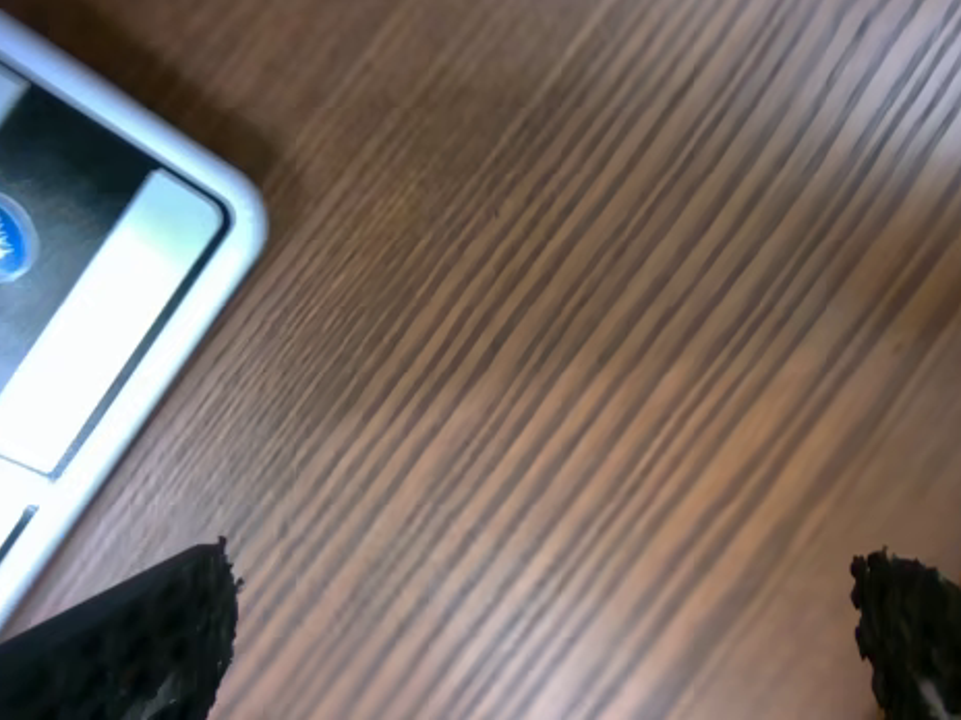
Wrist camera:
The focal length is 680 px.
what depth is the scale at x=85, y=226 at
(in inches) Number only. 5.0
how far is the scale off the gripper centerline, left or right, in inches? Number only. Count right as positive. -3.6
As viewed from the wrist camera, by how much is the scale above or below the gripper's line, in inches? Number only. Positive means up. +1.5
